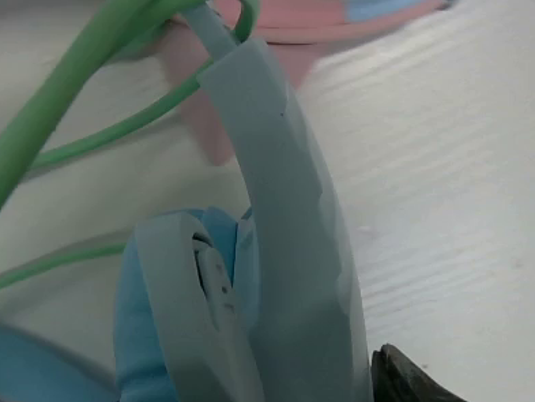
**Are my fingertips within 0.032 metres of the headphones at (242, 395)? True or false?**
False.

